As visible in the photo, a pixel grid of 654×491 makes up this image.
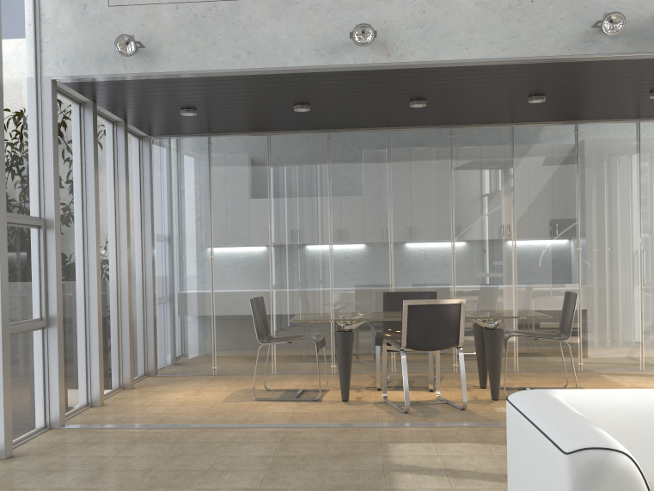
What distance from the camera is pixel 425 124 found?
27.1 feet

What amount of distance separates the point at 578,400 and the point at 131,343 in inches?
219

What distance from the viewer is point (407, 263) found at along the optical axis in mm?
8420

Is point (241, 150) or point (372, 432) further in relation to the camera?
point (241, 150)

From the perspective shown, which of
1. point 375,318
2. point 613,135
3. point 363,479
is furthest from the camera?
point 613,135

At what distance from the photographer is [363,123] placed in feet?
26.6

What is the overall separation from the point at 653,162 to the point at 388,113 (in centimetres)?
300

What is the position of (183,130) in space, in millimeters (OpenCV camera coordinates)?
(-1547, -1239, 8209)

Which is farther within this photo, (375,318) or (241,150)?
(241,150)

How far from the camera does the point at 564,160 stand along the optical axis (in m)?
8.35

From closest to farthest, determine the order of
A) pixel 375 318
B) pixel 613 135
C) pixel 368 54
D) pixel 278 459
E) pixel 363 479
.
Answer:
pixel 363 479 < pixel 278 459 < pixel 368 54 < pixel 375 318 < pixel 613 135

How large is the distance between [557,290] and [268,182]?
132 inches

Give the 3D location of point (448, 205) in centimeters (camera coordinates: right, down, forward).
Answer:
(132, -43, 838)

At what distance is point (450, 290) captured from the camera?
27.4 ft

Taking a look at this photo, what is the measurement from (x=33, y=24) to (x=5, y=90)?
0.79m

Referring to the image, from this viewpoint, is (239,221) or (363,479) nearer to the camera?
(363,479)

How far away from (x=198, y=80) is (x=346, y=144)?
2.72m

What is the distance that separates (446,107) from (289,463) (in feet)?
13.3

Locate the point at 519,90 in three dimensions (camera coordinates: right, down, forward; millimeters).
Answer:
(1671, -1343, 6754)

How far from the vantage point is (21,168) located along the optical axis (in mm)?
5495

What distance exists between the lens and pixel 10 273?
5.26m

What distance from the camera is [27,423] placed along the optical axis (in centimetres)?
544

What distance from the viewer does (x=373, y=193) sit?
8458 millimetres
